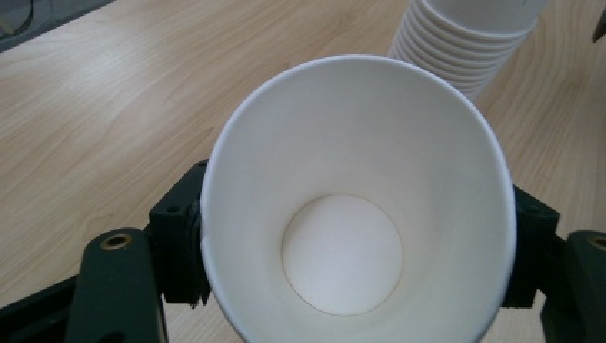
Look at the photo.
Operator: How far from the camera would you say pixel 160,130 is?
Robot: That's 23.6 cm.
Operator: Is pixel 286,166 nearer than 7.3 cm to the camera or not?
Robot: Nope
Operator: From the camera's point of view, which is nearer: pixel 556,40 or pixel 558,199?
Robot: Pixel 558,199, by the look of it.
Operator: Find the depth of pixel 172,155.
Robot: I'd say 22.6 cm.
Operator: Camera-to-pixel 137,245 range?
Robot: I'd say 6.5 cm.
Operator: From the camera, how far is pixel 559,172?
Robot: Close to 25.2 cm.
